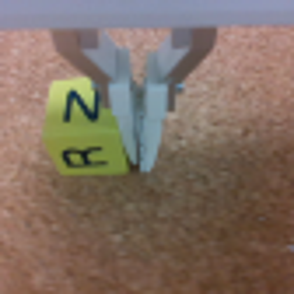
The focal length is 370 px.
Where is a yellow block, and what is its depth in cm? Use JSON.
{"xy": [82, 138], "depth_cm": 15.7}
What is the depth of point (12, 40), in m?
0.26
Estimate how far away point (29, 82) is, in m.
0.23
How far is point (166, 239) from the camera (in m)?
0.16
